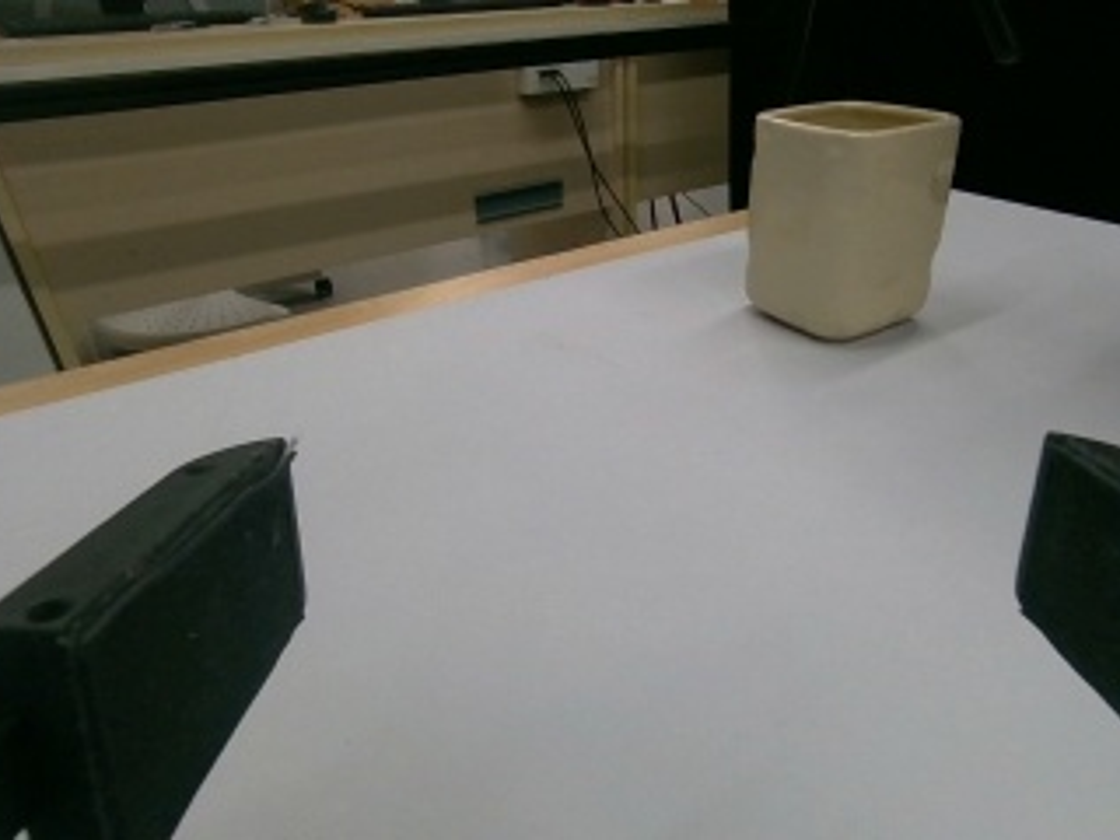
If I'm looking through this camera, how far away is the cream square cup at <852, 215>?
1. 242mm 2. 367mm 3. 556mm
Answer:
2
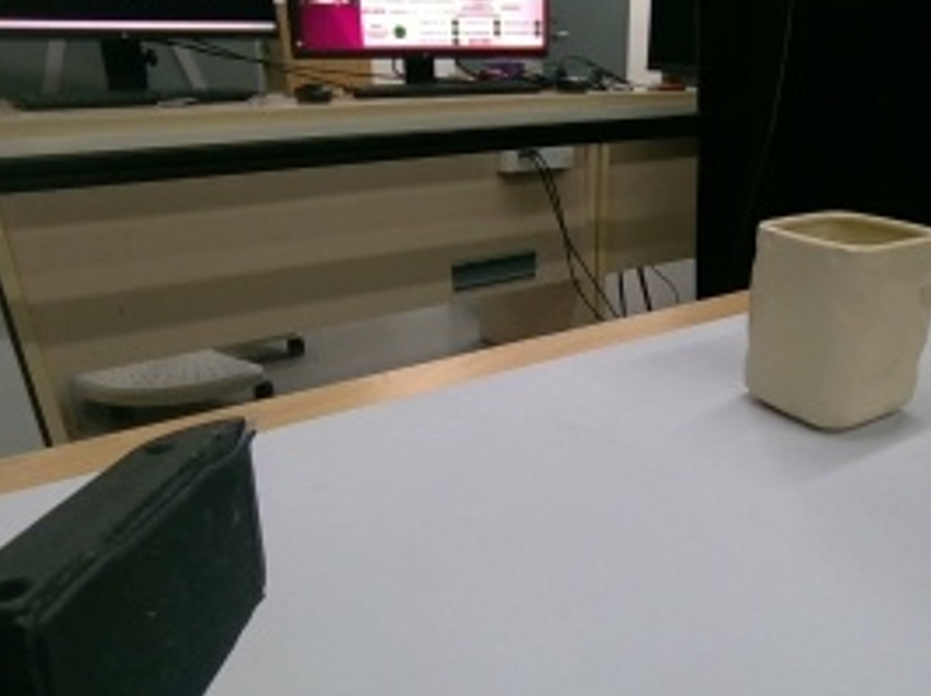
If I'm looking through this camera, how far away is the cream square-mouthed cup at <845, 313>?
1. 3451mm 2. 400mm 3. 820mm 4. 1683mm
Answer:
2
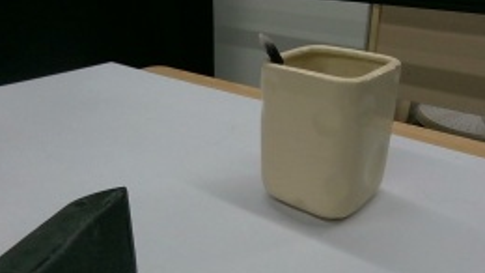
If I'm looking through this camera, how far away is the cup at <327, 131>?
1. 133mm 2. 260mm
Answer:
2
